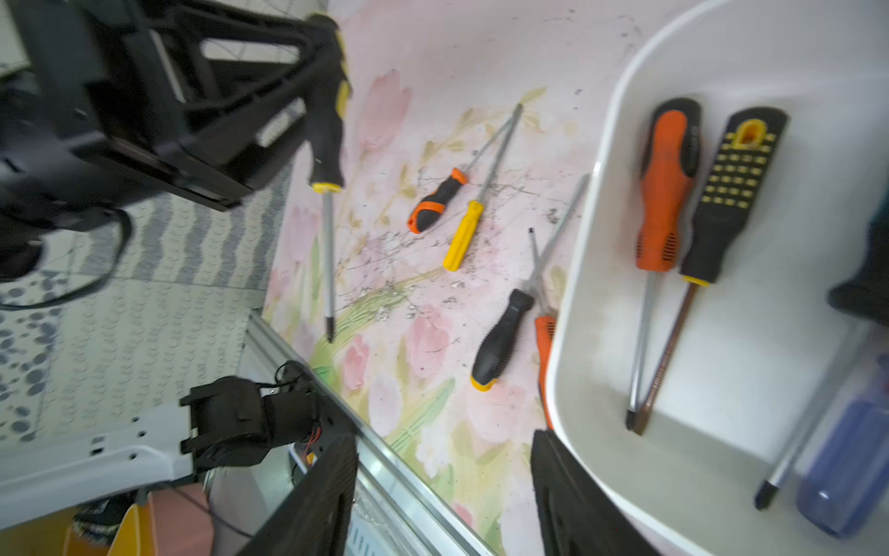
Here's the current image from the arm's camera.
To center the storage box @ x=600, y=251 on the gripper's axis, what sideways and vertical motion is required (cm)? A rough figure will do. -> 10 cm right / 1 cm up
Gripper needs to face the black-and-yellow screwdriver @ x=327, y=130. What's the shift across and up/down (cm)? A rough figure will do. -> 6 cm left / 8 cm up
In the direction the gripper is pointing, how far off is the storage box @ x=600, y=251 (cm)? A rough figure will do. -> ~12 cm
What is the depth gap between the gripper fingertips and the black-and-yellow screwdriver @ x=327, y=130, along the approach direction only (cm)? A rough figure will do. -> ~11 cm
